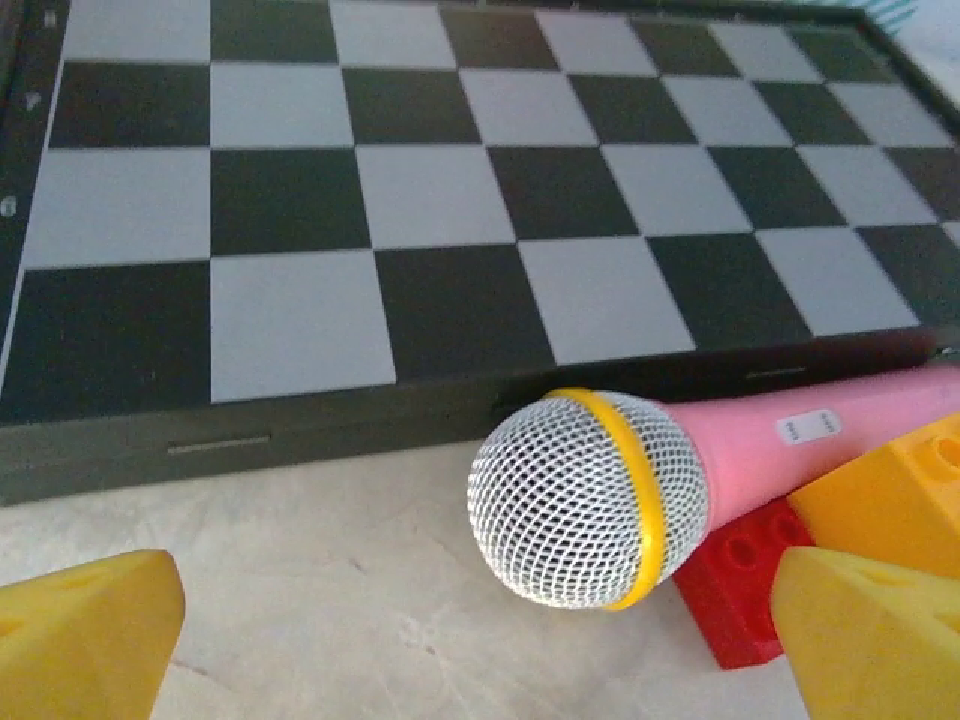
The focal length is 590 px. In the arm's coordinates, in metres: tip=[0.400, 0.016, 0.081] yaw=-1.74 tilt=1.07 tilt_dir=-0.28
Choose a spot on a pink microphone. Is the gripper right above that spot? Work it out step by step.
Pink microphone: at (660, 486)
Where the gripper would land: (425, 650)
Offset right in the image ~ 0.042 m
Offset up in the image ~ 0.025 m
Image right, in the arm's axes = (cos(yaw), sin(yaw)) = (cos(-1.74), sin(-1.74)) = (-0.168, -0.986)
Image up, in the arm's axes = (-sin(yaw), cos(yaw)) = (0.986, -0.168)
Move = offset right * image right + offset up * image up = 0.042 * (-0.168, -0.986) + 0.025 * (0.986, -0.168) = (0.018, -0.046) m
New position = tip + move = (0.400, 0.016) + (0.018, -0.046) = (0.418, -0.030) m
Length of the move = sqrt(0.018**2 + (-0.046)**2) = 0.049 m
Lined up (within 0.02 m)? 0.049 >= 0.02, so no
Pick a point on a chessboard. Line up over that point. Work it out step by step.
Chessboard: at (452, 197)
Where the gripper would land: (425, 650)
Offset right in the image ~ -0.002 m
Offset up in the image ~ 0.111 m
Image right, in the arm's axes = (cos(yaw), sin(yaw)) = (cos(-1.74), sin(-1.74)) = (-0.168, -0.986)
Image up, in the arm's axes = (-sin(yaw), cos(yaw)) = (0.986, -0.168)
Move = offset right * image right + offset up * image up = -0.002 * (-0.168, -0.986) + 0.111 * (0.986, -0.168) = (0.110, -0.017) m
New position = tip + move = (0.400, 0.016) + (0.110, -0.017) = (0.510, -0.001) m
Length of the move = sqrt(0.110**2 + (-0.017)**2) = 0.111 m
Lined up before moving (within 0.02 m)? 0.111 >= 0.02, so no
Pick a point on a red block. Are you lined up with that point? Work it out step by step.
Red block: at (743, 593)
Where the gripper would land: (425, 650)
Offset right in the image ~ 0.077 m
Offset up in the image ~ 0.011 m
Image right, in the arm's axes = (cos(yaw), sin(yaw)) = (cos(-1.74), sin(-1.74)) = (-0.168, -0.986)
Image up, in the arm's axes = (-sin(yaw), cos(yaw)) = (0.986, -0.168)
Move = offset right * image right + offset up * image up = 0.077 * (-0.168, -0.986) + 0.011 * (0.986, -0.168) = (-0.002, -0.078) m
New position = tip + move = (0.400, 0.016) + (-0.002, -0.078) = (0.398, -0.062) m
Length of the move = sqrt((-0.002)**2 + (-0.078)**2) = 0.078 m
Lined up (within 0.02 m)? 0.078 >= 0.02, so no
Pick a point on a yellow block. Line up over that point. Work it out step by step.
Yellow block: at (893, 480)
Where the gripper would land: (425, 650)
Offset right in the image ~ 0.098 m
Offset up in the image ~ 0.028 m
Image right, in the arm's axes = (cos(yaw), sin(yaw)) = (cos(-1.74), sin(-1.74)) = (-0.168, -0.986)
Image up, in the arm's axes = (-sin(yaw), cos(yaw)) = (0.986, -0.168)
Move = offset right * image right + offset up * image up = 0.098 * (-0.168, -0.986) + 0.028 * (0.986, -0.168) = (0.011, -0.101) m
New position = tip + move = (0.400, 0.016) + (0.011, -0.101) = (0.411, -0.085) m
Length of the move = sqrt(0.011**2 + (-0.101)**2) = 0.102 m
Lined up before moving (within 0.02 m)? 0.102 >= 0.02, so no
